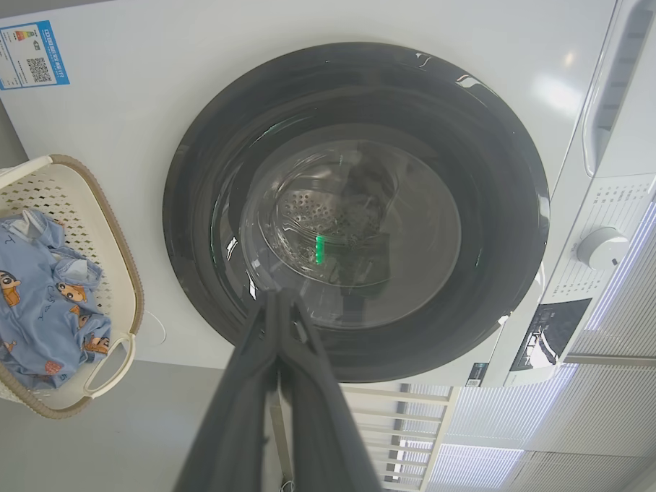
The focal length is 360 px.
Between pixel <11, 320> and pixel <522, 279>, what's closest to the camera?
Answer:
pixel <11, 320>
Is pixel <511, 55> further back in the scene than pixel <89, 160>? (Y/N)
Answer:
N.
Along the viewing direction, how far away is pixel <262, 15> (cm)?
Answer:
32.5
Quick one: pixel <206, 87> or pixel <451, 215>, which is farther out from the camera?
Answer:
pixel <451, 215>
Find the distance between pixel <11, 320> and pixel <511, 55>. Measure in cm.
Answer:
59.0
